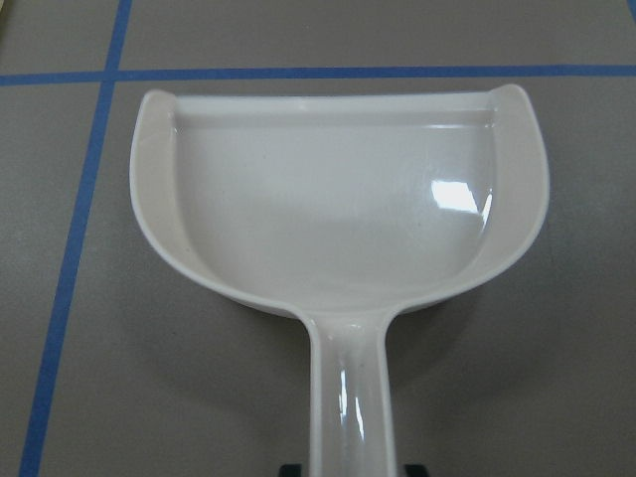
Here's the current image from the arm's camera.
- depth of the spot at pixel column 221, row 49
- Maybe 334 millimetres.
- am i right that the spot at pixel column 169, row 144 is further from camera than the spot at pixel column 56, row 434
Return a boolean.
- True
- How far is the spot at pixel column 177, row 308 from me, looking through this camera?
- Estimated at 259 millimetres.
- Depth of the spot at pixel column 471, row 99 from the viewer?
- Roughly 276 millimetres.
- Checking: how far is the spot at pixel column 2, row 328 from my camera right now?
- It's about 256 millimetres away.
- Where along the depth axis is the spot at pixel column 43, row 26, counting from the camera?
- 346 millimetres, roughly.
